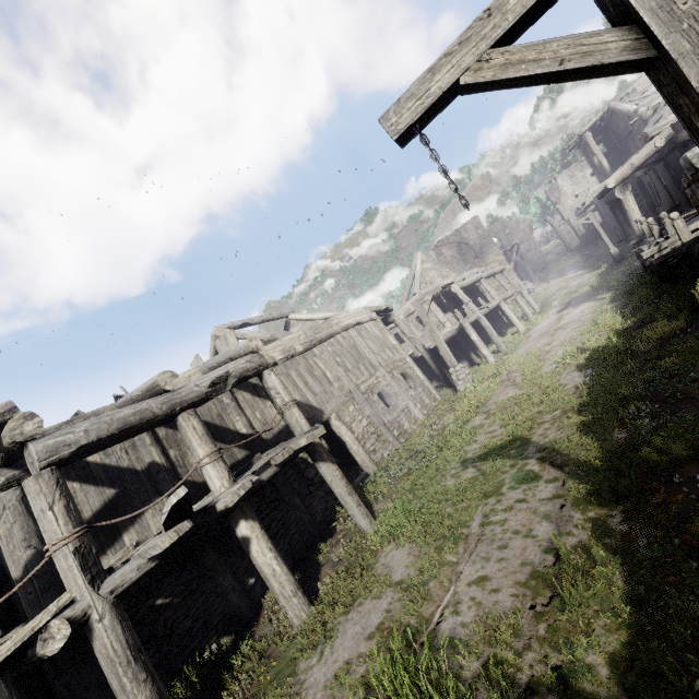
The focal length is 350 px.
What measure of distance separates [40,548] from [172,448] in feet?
9.06

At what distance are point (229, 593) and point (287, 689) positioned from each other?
3303 mm

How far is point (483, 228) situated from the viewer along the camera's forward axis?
38969mm

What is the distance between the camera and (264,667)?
218 inches

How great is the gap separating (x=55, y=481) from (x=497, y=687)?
6.02 metres

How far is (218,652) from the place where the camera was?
244 inches

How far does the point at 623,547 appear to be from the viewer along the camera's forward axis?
3.91 m

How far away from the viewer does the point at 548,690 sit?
2969 millimetres

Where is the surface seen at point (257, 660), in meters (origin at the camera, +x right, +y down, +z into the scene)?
(-1.53, 5.15, 5.79)

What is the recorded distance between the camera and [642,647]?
2992mm

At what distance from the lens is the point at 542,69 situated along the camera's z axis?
1948 mm

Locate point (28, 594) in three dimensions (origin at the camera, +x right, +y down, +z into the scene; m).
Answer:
(-5.26, 4.02, 5.73)

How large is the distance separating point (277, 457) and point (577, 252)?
5779cm

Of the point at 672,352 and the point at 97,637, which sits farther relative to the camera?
the point at 672,352

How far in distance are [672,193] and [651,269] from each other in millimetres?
4080

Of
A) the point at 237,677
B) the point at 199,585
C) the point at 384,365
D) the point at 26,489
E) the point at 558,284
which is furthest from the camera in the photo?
the point at 558,284

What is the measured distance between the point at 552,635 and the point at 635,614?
0.76m

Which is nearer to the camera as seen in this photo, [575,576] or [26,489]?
[575,576]

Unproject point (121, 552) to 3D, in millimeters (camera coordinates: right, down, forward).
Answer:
(-4396, 3911, 6746)

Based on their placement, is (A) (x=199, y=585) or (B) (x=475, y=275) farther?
(B) (x=475, y=275)

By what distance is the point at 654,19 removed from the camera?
1.66m

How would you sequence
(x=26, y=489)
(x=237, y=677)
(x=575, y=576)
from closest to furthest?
1. (x=575, y=576)
2. (x=26, y=489)
3. (x=237, y=677)

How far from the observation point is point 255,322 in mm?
18609
